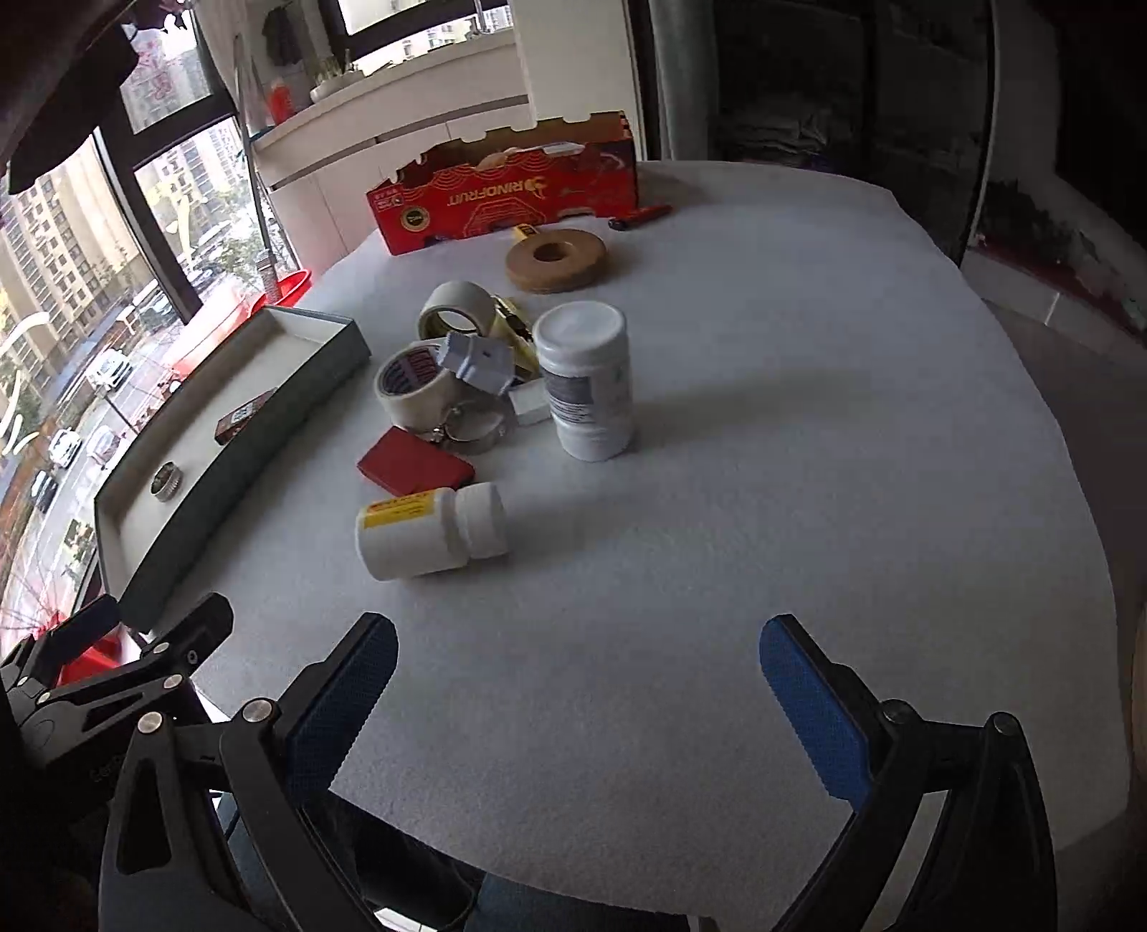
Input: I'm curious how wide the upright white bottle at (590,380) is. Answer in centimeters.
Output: 3.6 centimeters.
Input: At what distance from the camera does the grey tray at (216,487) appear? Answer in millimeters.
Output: 223 millimeters.
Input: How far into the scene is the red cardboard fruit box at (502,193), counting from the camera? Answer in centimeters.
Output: 37.7 centimeters.
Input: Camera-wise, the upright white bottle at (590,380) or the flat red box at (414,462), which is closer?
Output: The upright white bottle.
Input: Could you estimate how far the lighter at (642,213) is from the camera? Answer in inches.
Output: 14.8 inches.
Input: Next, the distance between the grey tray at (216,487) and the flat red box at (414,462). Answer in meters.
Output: 0.158 meters.
